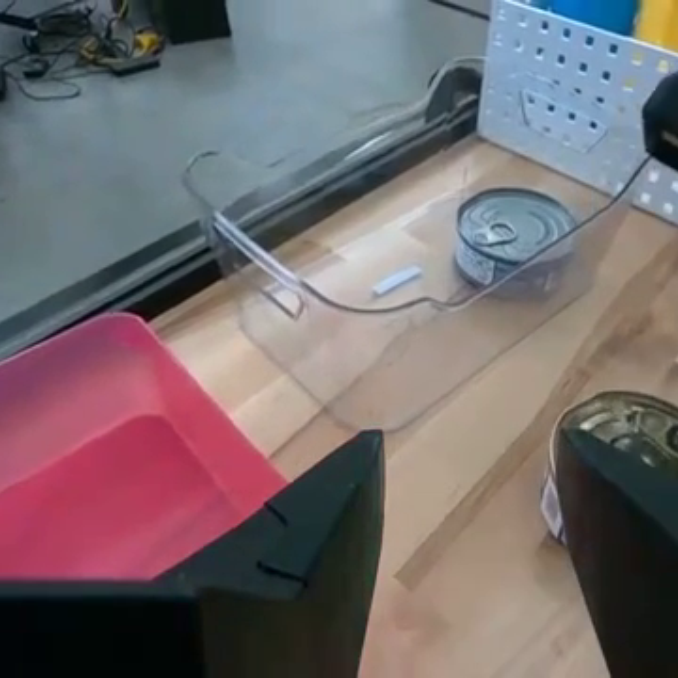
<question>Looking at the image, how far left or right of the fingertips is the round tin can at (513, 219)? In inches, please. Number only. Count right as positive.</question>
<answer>2.2</answer>
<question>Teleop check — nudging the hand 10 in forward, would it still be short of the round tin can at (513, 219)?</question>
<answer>yes</answer>
